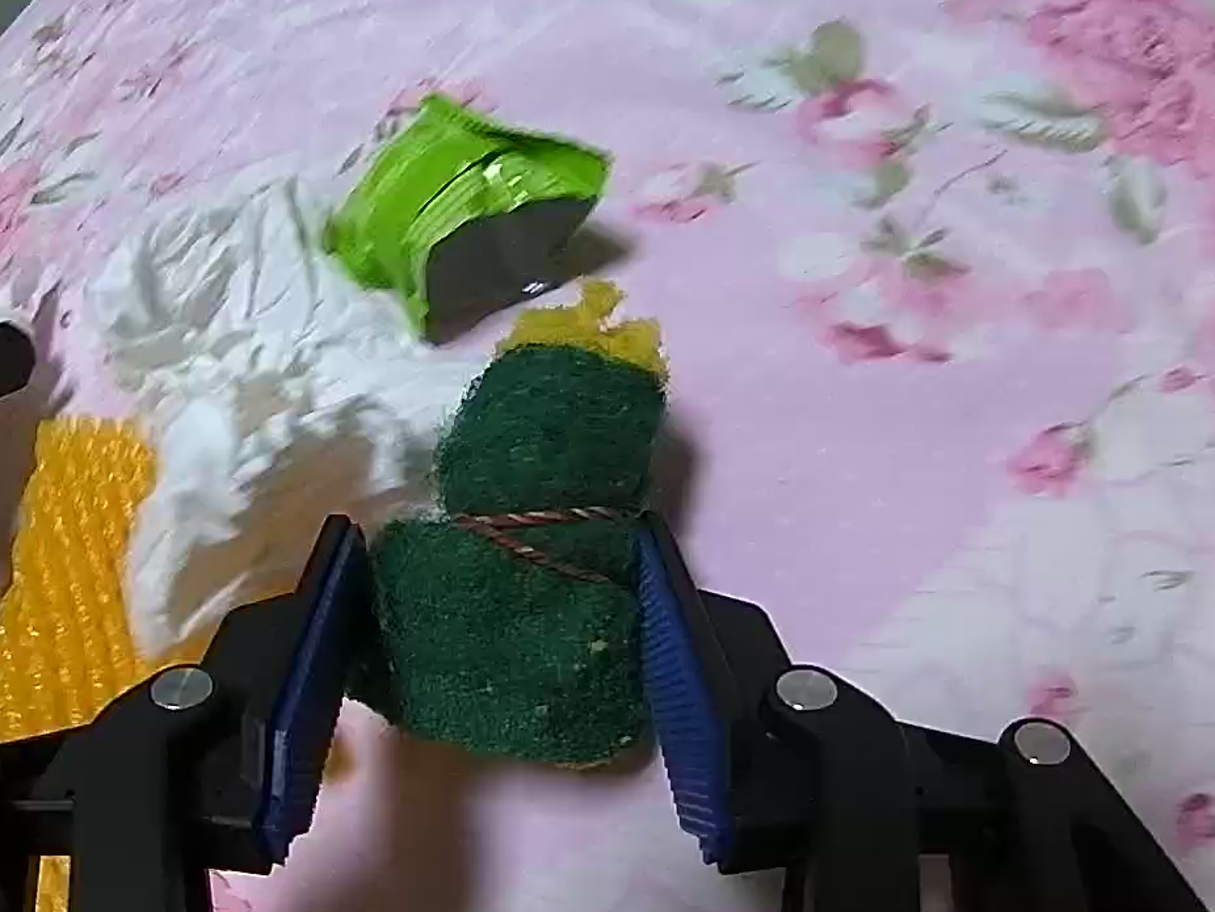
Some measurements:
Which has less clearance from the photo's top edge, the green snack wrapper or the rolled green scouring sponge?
The green snack wrapper.
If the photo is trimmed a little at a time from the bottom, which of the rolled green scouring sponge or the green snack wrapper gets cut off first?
The rolled green scouring sponge.
